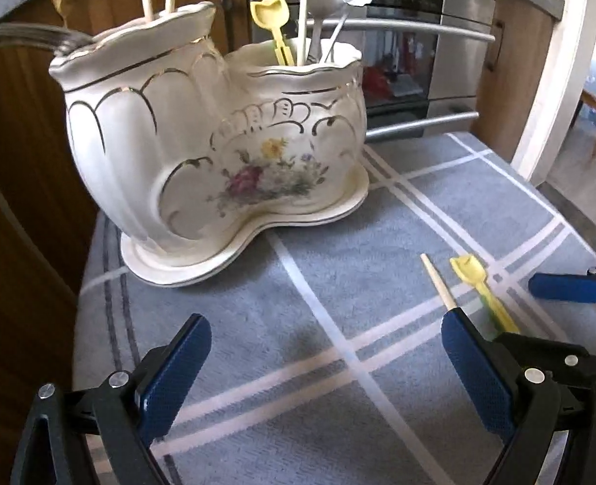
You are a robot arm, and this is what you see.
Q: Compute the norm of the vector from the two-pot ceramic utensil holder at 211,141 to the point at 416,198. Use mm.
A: About 177 mm.
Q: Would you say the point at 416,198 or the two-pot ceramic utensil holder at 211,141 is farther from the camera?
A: The point at 416,198.
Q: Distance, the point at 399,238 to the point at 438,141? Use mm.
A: About 163 mm.
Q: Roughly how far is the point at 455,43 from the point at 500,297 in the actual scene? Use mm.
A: About 605 mm.
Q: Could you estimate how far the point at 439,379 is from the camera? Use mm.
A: About 136 mm.
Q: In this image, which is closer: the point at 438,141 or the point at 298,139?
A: The point at 298,139.
